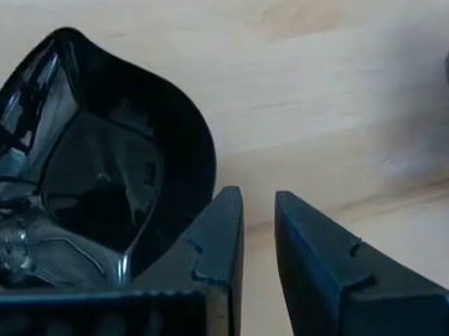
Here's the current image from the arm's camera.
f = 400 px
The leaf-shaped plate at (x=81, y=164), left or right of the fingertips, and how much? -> 65 millimetres left.
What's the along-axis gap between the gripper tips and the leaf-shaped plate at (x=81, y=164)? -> 42 millimetres.
